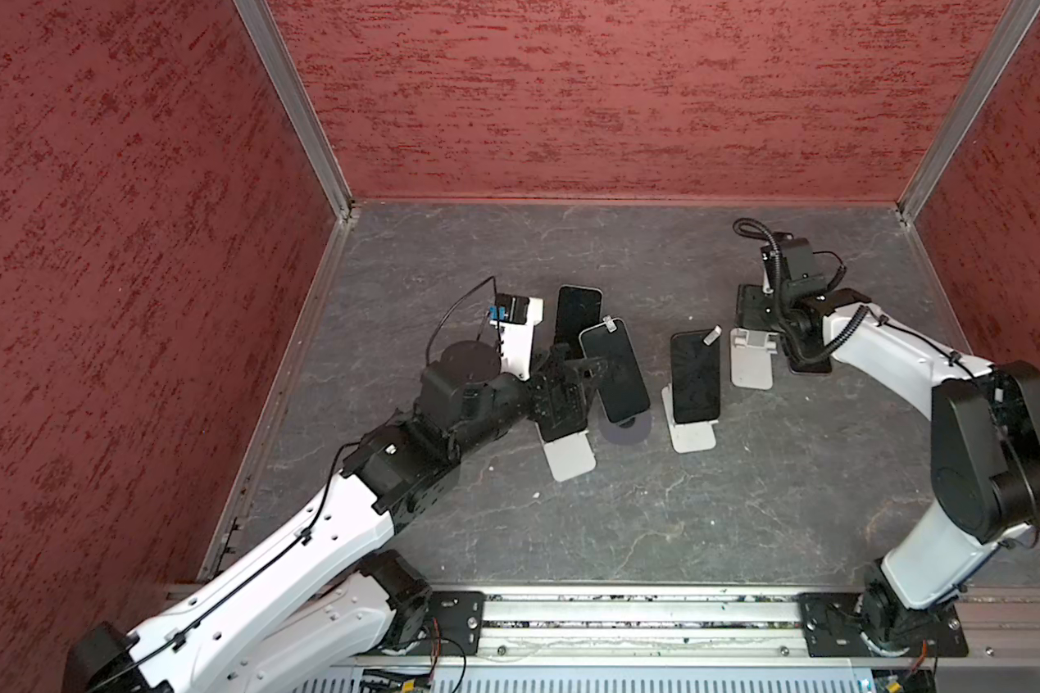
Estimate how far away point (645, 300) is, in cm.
108.5
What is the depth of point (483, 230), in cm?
119.4
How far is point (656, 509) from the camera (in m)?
0.85
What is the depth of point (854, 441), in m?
0.92
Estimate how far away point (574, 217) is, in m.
1.22
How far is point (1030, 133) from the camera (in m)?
0.94
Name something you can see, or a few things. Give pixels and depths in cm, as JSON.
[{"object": "middle black phone with tag", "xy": [697, 355], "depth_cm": 85.5}, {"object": "round dark purple stand", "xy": [631, 431], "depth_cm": 92.4}, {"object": "back black phone", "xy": [576, 307], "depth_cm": 94.4}, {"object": "tilted black phone with tag", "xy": [609, 346], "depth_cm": 85.9}, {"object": "front left white stand", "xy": [569, 455], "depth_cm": 88.8}]
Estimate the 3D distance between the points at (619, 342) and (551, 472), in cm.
21.6
